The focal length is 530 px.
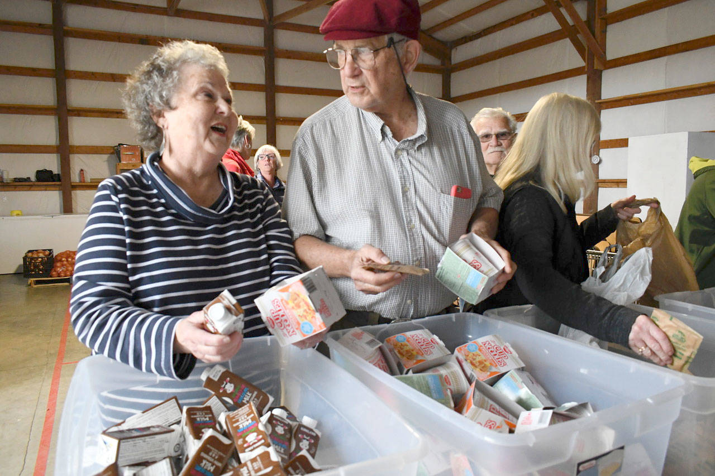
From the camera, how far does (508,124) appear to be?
2.54 meters

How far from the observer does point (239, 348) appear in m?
1.02

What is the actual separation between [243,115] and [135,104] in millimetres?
8843

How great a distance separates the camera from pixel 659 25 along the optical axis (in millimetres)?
7492

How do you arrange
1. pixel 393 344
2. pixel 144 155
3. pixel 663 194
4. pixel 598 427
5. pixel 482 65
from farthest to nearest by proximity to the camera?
pixel 482 65 > pixel 144 155 > pixel 663 194 > pixel 393 344 > pixel 598 427

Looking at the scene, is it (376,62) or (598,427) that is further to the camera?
(376,62)

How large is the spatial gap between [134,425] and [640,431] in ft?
2.87

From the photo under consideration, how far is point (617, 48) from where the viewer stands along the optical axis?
8234mm

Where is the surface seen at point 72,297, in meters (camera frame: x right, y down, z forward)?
(-0.59, 0.12, 1.09)

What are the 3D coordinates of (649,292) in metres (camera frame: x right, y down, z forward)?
(1.02, 0.19, 1.83)

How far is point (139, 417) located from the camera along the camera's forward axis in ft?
3.15

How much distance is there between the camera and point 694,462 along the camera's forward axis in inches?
39.5

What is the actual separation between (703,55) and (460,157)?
7.20 meters

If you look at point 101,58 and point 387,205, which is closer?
point 387,205

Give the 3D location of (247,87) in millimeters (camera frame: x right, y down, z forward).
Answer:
(-2050, -2802, 9758)

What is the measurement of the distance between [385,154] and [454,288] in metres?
0.43

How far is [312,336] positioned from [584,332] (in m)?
0.76

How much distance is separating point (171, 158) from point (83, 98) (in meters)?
8.57

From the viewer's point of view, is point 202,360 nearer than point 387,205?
Yes

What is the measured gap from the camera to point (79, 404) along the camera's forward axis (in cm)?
100

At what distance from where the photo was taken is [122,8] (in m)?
8.69

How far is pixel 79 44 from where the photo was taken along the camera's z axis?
27.8 feet

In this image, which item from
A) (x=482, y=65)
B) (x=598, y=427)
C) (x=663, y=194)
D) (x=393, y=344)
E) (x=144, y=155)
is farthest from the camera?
(x=482, y=65)
